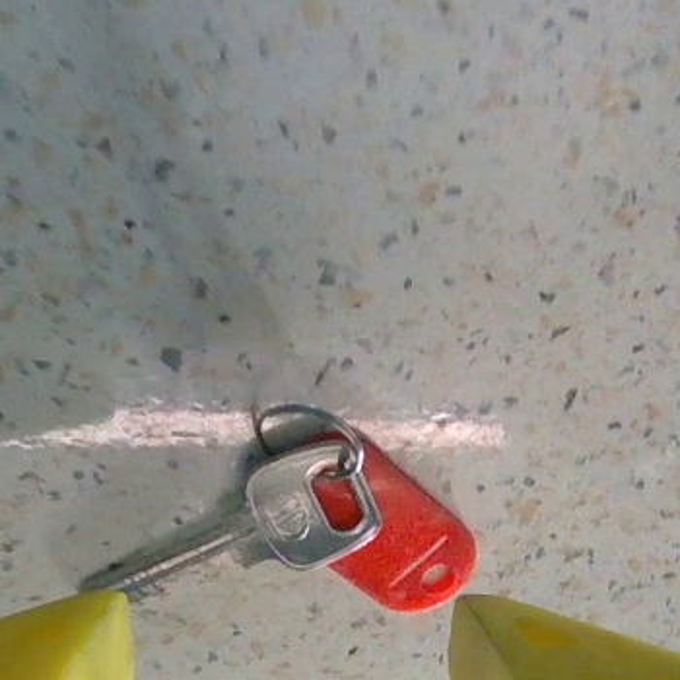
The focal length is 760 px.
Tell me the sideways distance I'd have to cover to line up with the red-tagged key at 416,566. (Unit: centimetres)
Right by 2.4 cm.
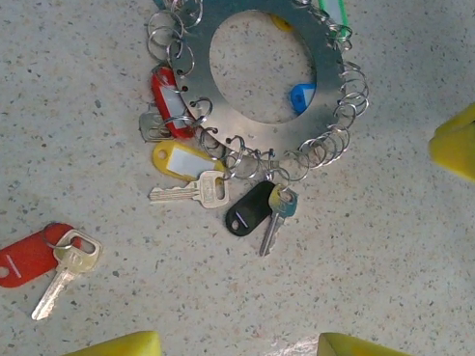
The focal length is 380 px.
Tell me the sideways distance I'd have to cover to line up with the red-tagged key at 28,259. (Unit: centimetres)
Left by 11.6 cm.
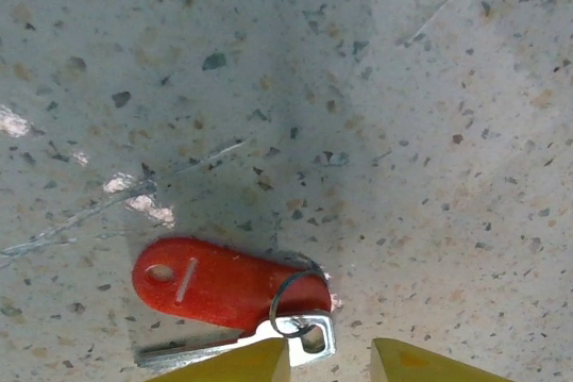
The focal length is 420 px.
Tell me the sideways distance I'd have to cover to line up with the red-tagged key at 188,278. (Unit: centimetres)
Left by 3.3 cm.
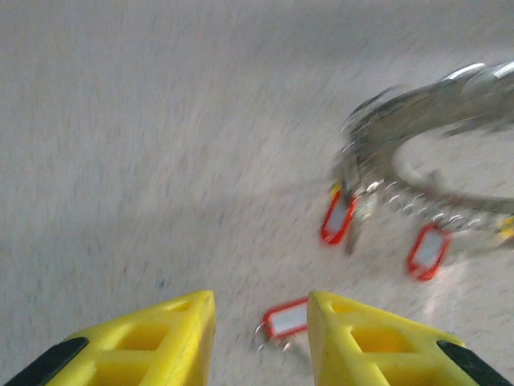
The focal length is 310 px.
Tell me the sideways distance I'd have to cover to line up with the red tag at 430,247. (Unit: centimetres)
Right by 13.3 cm.
